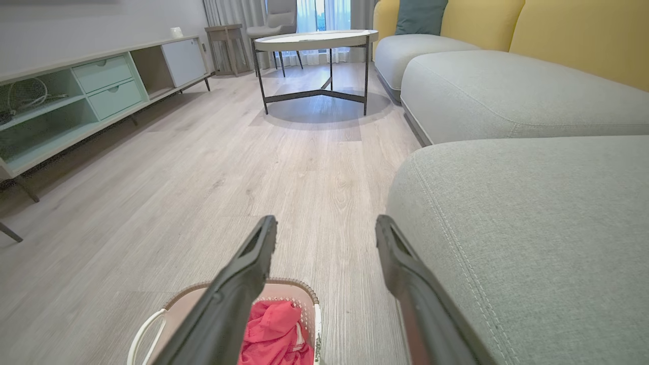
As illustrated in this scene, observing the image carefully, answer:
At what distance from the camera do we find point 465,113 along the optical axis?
0.76 metres

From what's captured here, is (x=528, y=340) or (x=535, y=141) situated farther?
(x=535, y=141)

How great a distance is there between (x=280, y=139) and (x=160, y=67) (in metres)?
1.32

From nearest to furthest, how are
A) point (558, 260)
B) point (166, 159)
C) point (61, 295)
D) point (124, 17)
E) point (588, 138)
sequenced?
point (558, 260)
point (588, 138)
point (61, 295)
point (166, 159)
point (124, 17)

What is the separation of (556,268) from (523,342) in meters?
0.09

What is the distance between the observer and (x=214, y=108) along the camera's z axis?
2076 mm

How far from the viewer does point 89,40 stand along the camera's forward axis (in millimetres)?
1881

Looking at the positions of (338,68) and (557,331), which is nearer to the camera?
(557,331)

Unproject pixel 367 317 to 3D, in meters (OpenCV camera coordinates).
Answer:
(0.099, 0.309, 0.566)

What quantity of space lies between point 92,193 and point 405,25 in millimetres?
2850

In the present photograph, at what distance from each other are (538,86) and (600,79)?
0.21 m

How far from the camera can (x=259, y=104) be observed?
2.06 metres

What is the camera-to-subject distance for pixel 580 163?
382 millimetres

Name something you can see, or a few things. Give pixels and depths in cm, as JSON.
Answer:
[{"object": "basket", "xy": [292, 289], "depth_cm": 48.4}, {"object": "low pale-green cabinet", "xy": [76, 101], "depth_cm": 132.7}]

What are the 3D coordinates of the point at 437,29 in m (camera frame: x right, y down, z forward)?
(1.123, -1.505, 2.451)

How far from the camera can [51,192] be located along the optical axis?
1.17m

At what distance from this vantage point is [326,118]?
1.66 metres

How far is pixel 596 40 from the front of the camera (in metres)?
0.95
